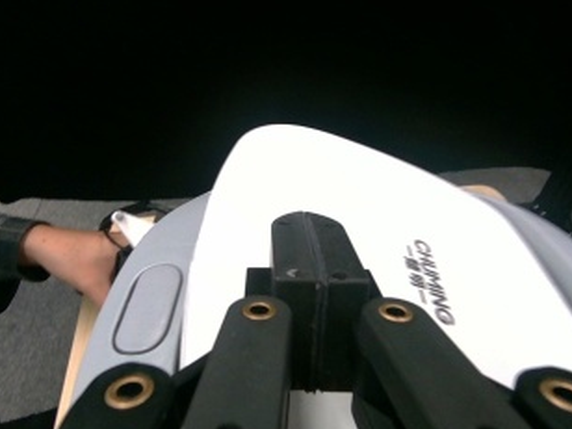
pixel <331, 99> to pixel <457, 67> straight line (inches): 15
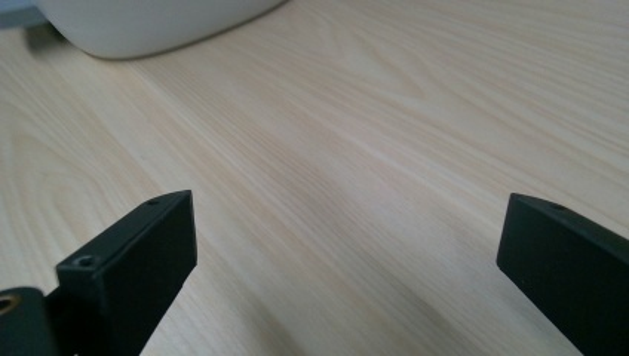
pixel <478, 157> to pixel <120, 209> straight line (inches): 7
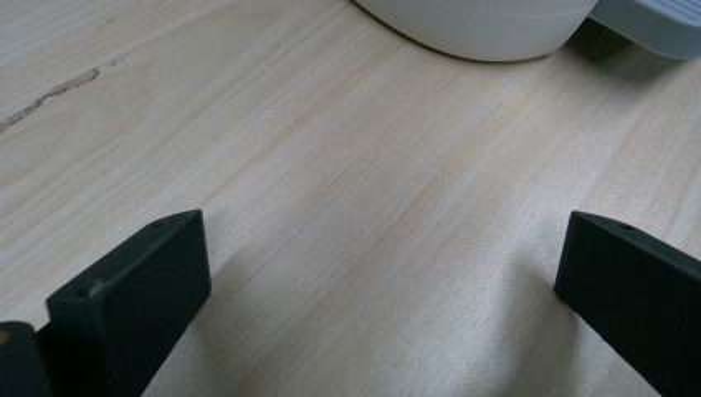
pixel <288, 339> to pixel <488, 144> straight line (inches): 3
